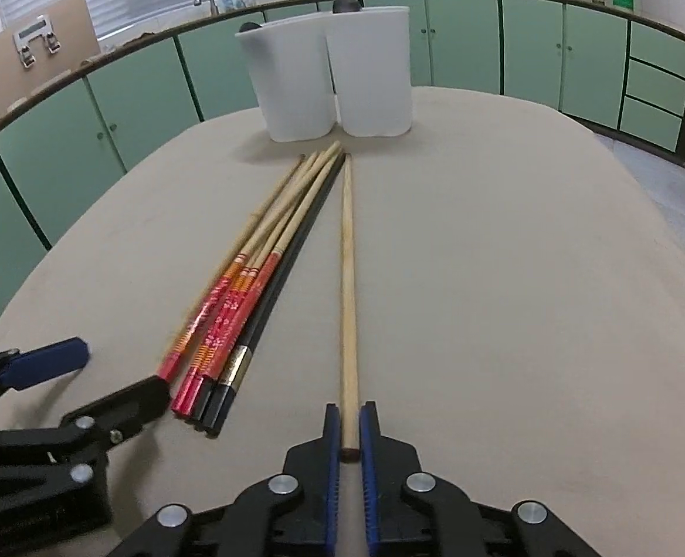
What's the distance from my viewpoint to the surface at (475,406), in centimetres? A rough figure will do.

Looking through the camera, the surface at (475,406) is about 11 cm away.

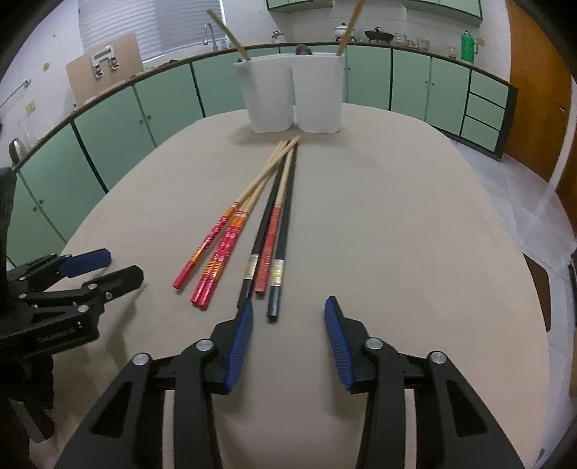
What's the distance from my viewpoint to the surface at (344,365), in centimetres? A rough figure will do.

Looking through the camera, the surface at (344,365) is about 7 cm away.

